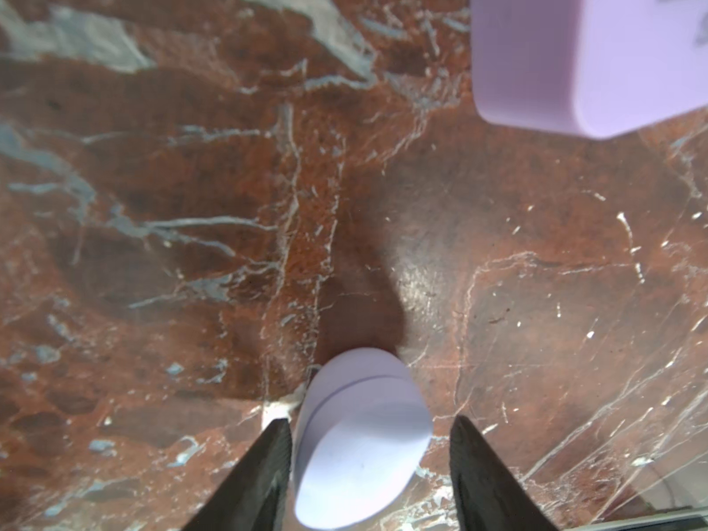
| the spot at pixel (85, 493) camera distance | 10.8 cm |
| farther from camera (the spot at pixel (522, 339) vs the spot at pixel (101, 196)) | the spot at pixel (522, 339) |
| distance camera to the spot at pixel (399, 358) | 11.1 cm |
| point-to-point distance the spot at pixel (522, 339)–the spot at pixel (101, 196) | 14.4 cm |
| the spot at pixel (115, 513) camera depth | 11.6 cm |
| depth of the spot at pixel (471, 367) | 12.3 cm |
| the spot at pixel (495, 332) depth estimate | 11.6 cm |
